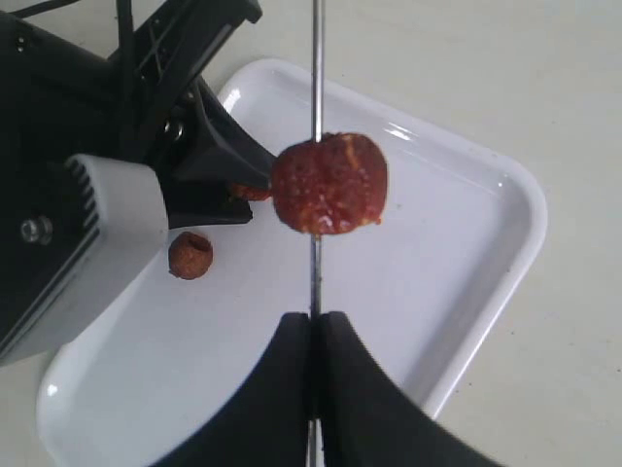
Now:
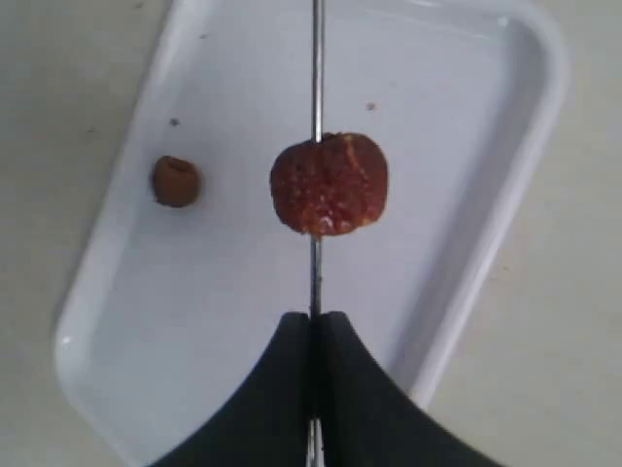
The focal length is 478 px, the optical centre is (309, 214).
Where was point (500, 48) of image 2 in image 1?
[492, 193]
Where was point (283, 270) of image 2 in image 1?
hidden
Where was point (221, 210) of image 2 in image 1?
[228, 287]
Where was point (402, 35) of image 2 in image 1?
[411, 165]
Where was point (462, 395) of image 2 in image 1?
out of view
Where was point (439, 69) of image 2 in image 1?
[440, 200]
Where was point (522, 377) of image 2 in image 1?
out of view
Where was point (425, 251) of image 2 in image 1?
[412, 357]
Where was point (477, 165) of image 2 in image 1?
[465, 289]
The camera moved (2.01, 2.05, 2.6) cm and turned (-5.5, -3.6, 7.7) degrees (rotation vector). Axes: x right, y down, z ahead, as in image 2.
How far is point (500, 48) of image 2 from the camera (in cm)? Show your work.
In image 1: (492, 193)
Lens distortion: small
Without the rotation = (492, 193) rotated by (5.5, 3.6, -7.7) degrees = (522, 118)
Shift in y = 118 - 48 = 70 px
Pixels from centre = 118 - 214 = -96 px
Depth = (focal length * move down - pixels from centre * move ahead) / shift = (478 * 2.05 - (-96) * 2.6) / 70 = (979.9 - (-249.6)) / 70 = 1229.5 / 70 = 17.6 cm
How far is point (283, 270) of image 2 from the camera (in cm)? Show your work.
In image 1: hidden, so can't triangulate
Depth by eye: about 21.4 cm
